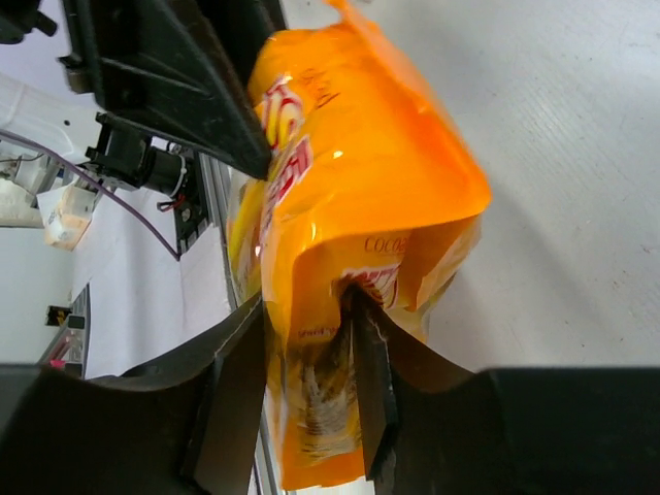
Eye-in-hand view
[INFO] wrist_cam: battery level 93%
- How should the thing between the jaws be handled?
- Grip it gently so the thin plastic wrapper doesn't tear.
- Quick check: how far is pixel 146,154 from pixel 417,52 (mm)? Answer in a sentence.
- The Euclidean distance from pixel 146,154 to pixel 417,52 measures 398 millimeters.
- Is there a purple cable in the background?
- Yes, on the left.
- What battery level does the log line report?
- 93%
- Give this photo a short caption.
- Gripper holding a shiny orange packet
